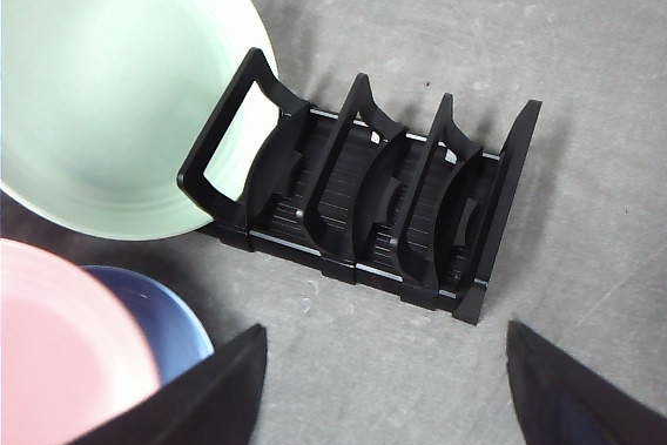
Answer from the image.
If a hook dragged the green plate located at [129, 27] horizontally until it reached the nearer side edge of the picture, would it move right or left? Left.
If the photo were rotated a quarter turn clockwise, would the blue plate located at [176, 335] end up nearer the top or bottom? Top.
